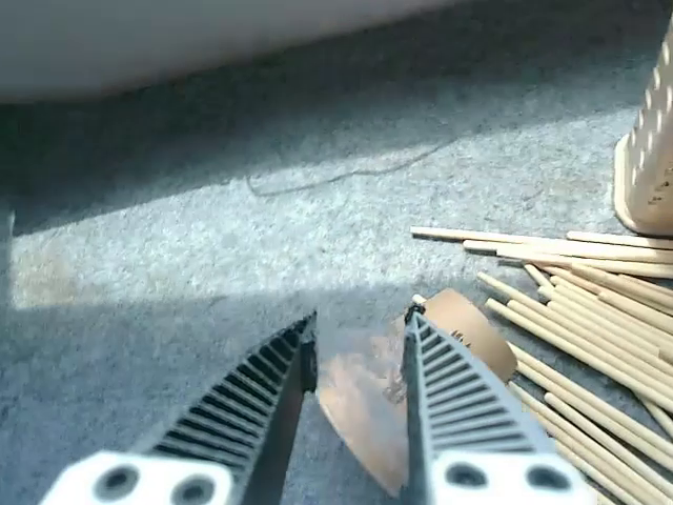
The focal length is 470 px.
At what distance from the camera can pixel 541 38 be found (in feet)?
1.16

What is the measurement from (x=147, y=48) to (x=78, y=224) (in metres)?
0.17

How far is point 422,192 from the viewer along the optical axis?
32.8 centimetres

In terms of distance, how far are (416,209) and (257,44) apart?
0.23 metres

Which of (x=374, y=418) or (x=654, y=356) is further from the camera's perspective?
(x=654, y=356)

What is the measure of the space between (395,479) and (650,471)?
0.413ft

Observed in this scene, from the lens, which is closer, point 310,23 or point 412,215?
point 412,215

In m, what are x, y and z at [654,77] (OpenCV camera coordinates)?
(0.156, -0.085, 0.231)

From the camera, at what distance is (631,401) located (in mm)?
244

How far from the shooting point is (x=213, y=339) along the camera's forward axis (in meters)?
0.33

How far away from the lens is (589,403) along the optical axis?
245mm

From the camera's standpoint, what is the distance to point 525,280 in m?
0.28

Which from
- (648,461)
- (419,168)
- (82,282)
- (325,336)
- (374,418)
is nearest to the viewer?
(374,418)

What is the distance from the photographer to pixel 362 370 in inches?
8.73

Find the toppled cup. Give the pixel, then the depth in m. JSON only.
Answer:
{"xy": [468, 327], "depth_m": 0.221}

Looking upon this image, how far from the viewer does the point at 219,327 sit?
328 millimetres

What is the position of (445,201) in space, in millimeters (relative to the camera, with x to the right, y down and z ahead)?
(74, -34, 320)

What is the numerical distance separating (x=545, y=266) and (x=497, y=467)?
22.9 cm
